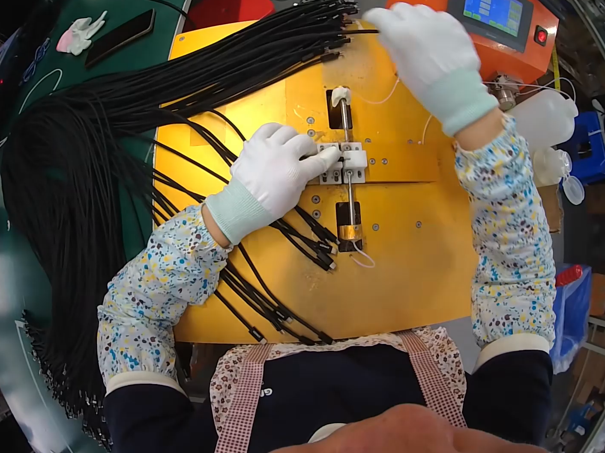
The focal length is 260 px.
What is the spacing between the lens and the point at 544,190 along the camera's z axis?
29.4 centimetres

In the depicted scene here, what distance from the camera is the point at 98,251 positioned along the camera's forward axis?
26.9cm

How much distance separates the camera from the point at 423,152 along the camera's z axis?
317mm

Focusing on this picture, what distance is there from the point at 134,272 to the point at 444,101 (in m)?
0.334

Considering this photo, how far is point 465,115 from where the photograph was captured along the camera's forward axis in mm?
159

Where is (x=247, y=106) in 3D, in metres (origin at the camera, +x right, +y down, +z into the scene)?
(-0.074, -0.158, 0.316)

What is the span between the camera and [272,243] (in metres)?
0.312

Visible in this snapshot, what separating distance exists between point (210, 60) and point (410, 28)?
26.6 cm

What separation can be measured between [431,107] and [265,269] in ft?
0.811

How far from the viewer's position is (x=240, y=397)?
0.683ft

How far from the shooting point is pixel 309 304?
0.311 meters

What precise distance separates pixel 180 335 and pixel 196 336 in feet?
0.080

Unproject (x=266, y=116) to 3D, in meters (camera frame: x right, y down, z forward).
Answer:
(-0.047, -0.142, 0.316)

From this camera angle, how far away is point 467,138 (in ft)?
0.575

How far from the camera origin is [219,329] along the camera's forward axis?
30.0 cm

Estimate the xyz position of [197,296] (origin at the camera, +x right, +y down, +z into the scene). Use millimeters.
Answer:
(-125, 82, 287)

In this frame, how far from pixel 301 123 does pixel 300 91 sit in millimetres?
50

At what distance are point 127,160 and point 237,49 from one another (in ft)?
0.717
